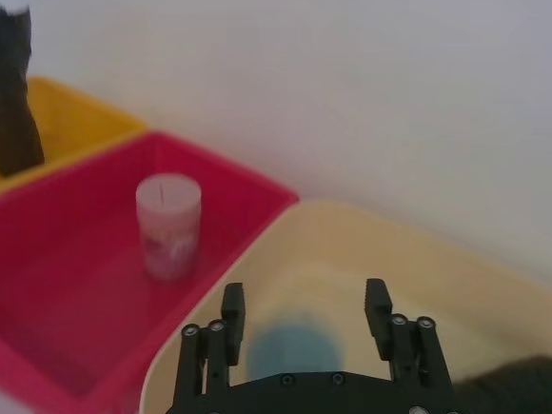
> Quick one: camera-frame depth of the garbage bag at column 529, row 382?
The depth is 10.9 inches.
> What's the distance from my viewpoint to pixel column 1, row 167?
I'd estimate 15.3 inches.
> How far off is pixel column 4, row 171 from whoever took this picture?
Pixel column 4, row 171 sits about 15.5 inches away.
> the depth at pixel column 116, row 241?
I'd say 14.0 inches.
